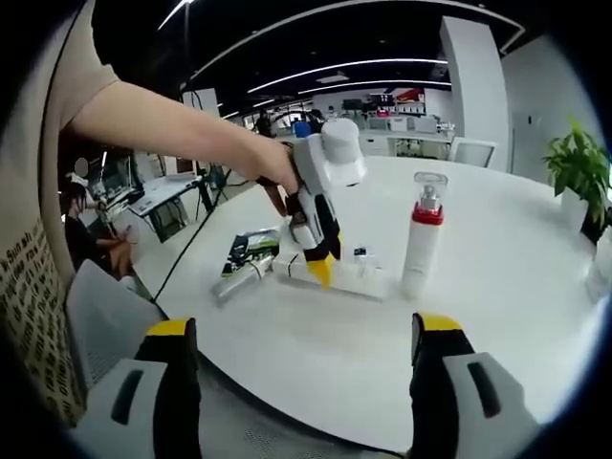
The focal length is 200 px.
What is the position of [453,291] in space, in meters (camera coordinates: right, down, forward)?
(0.226, 0.093, 0.232)

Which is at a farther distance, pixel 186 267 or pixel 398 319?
pixel 186 267

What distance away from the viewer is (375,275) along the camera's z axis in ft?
0.964

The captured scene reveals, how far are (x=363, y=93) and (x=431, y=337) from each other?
6.161 metres

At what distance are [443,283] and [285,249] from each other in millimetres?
302

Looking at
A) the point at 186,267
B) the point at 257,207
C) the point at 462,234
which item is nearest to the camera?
the point at 462,234

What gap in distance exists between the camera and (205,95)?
3.622 metres

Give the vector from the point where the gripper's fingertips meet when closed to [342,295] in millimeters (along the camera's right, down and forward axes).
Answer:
(46, 42, 152)

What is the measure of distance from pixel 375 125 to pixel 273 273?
419.0 cm

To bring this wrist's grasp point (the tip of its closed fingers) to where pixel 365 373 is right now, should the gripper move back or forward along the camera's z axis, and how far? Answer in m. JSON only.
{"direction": "forward", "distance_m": 0.044}

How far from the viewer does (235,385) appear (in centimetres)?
17.6

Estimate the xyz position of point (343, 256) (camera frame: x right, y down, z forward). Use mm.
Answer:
(72, 49, 357)

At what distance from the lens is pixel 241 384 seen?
0.176 m

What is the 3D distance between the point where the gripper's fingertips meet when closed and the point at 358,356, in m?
0.123

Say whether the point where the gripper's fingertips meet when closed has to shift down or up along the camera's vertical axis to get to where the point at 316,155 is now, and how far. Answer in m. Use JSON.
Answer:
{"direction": "up", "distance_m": 0.132}

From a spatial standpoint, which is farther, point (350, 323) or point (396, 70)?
point (396, 70)

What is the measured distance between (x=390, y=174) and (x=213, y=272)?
28.11 inches

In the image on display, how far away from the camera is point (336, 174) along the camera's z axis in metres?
0.204

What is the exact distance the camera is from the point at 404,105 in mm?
4472

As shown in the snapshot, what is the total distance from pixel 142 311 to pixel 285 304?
272mm

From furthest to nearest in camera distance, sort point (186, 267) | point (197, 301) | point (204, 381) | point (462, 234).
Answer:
point (186, 267)
point (462, 234)
point (197, 301)
point (204, 381)

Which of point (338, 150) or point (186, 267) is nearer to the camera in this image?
point (338, 150)

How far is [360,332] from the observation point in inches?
8.73

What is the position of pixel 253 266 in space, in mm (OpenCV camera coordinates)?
(-82, 61, 324)

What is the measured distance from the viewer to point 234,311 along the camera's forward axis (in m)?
0.282

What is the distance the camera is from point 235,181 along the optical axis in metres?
3.760

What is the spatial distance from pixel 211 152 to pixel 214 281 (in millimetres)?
252
